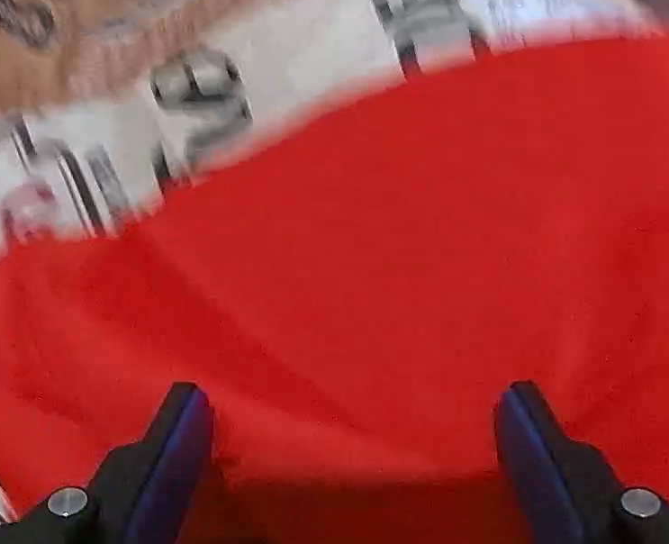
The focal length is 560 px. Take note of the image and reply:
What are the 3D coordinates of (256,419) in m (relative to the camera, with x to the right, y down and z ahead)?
(-0.021, 0.039, 0.141)

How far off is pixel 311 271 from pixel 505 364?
0.063 metres

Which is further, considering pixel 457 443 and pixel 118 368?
pixel 118 368

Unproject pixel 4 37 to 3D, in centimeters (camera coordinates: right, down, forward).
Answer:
(-21.7, -14.9, 28.9)

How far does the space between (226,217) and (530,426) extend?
12.2cm

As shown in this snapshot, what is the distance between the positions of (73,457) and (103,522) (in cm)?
9.3

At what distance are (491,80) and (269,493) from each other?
14.6cm

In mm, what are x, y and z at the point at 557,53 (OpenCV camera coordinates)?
(77, -75, 170)

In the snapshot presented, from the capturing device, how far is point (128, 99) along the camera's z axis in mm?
316

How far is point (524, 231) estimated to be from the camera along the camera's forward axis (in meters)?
0.153

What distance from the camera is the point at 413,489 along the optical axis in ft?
0.408

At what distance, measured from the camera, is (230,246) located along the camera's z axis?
17.5cm

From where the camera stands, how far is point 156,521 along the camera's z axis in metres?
0.082

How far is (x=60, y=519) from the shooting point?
0.071m

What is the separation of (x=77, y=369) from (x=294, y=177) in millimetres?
95

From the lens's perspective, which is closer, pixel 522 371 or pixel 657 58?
pixel 522 371

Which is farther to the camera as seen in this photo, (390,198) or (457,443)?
(390,198)

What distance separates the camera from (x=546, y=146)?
0.161 meters

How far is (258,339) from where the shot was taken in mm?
158

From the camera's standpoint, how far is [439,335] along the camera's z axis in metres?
0.146

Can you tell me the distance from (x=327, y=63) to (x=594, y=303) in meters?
0.175
